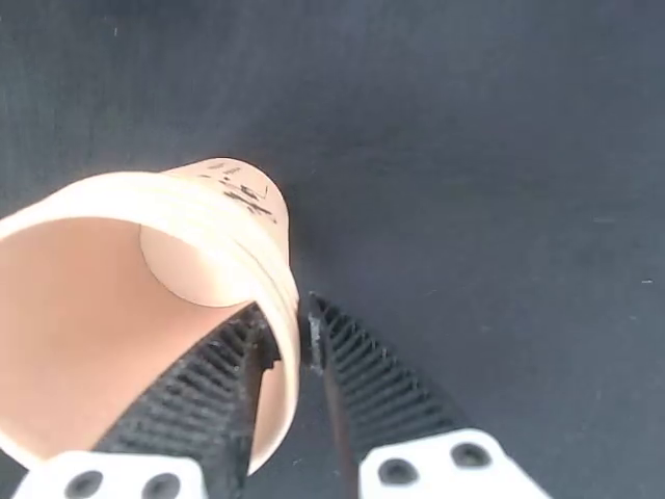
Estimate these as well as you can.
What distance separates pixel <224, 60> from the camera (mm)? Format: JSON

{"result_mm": 198}

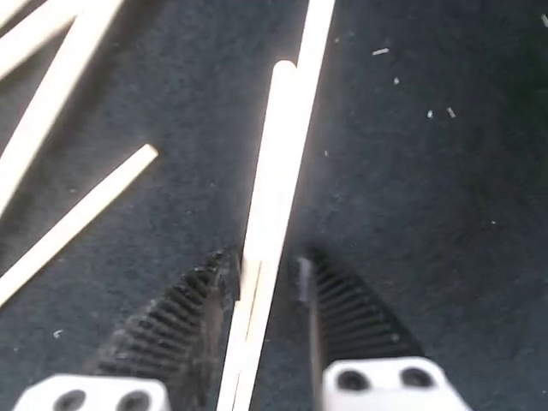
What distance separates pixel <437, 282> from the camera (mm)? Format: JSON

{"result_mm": 131}

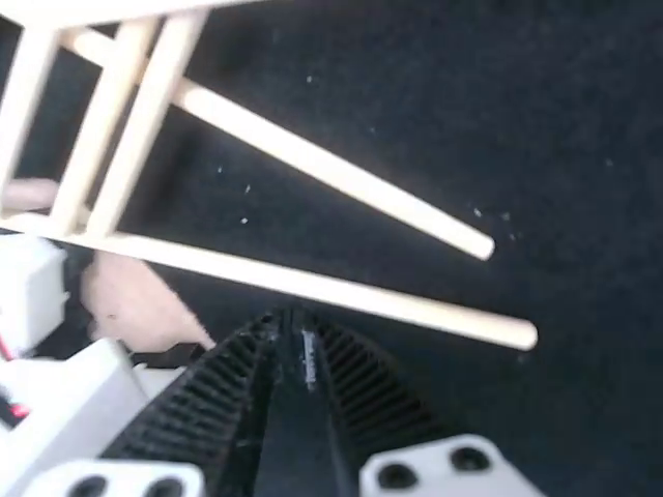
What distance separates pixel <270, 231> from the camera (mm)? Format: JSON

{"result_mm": 130}

